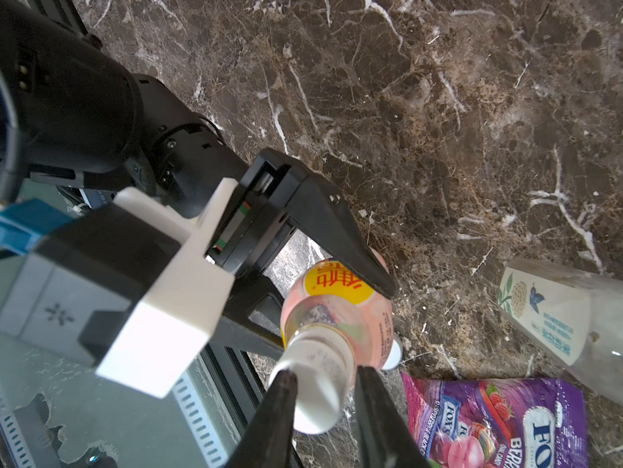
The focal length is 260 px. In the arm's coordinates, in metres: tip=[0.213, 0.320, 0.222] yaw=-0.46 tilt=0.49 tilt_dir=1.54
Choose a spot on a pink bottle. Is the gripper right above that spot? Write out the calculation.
Pink bottle: at (334, 324)
Spot straight below the gripper: (328, 382)
Error right in the image ≈ -0.004 m
Error up in the image ≈ 0.008 m
Image right, in the arm's axes = (cos(yaw), sin(yaw)) = (cos(-0.46), sin(-0.46)) = (0.896, -0.444)
Image up, in the arm's axes = (-sin(yaw), cos(yaw)) = (0.444, 0.896)
Move = error right × image right + error up × image up = -0.004 × (0.896, -0.444) + 0.008 × (0.444, 0.896) = (0.000, 0.009) m
Goal = tip + move = (0.213, 0.320) + (0.000, 0.009) = (0.213, 0.329) m
Distance to move = √(0.000² + 0.009²) = 0.009 m
Lined up (within 0.02 m)? 0.009 < 0.02, so yes
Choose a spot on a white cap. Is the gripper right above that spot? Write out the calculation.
White cap: at (319, 392)
Spot straight below the gripper: (328, 382)
Error right in the image ≈ -0.004 m
Error up in the image ≈ -0.004 m
Image right, in the arm's axes = (cos(yaw), sin(yaw)) = (cos(-0.46), sin(-0.46)) = (0.896, -0.444)
Image up, in the arm's axes = (-sin(yaw), cos(yaw)) = (0.444, 0.896)
Move = error right × image right + error up × image up = -0.004 × (0.896, -0.444) + (-0.004) × (0.444, 0.896) = (-0.005, -0.002) m
Goal = tip + move = (0.213, 0.320) + (-0.005, -0.002) = (0.208, 0.318) m
Distance to move = √((-0.005)² + (-0.002)²) = 0.005 m
Lined up (within 0.02 m)? 0.005 < 0.02, so yes
